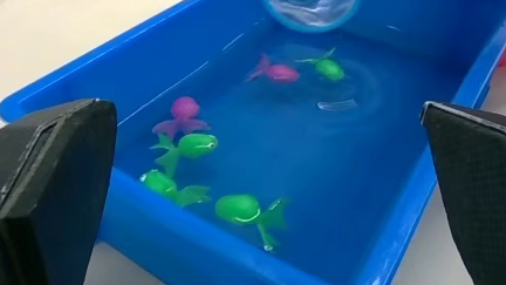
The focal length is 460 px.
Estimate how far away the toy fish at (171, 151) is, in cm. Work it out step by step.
Physical span ≈ 3.1 cm
Edge pixels: (156, 162), (198, 133)
Apparent span = √((198 - 156)² + (162 - 133)²) = 51 px
Depth = focal length × physical span / apparent span = 460 × 3.1 / 51 = 28.0 cm
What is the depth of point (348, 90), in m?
0.327
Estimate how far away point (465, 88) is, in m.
0.219
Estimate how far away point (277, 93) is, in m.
0.328
